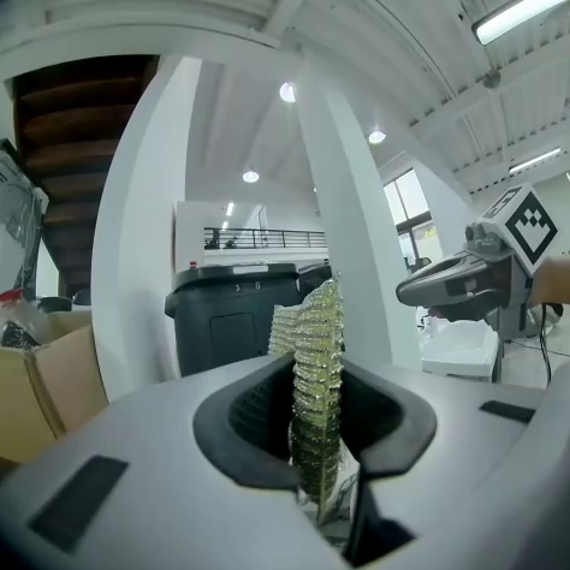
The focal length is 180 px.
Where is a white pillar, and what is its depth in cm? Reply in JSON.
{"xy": [362, 239], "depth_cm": 65.0}
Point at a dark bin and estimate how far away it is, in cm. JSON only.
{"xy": [220, 308], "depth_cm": 60.7}
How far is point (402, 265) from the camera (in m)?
0.699
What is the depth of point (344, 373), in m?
0.077
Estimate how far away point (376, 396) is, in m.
0.060
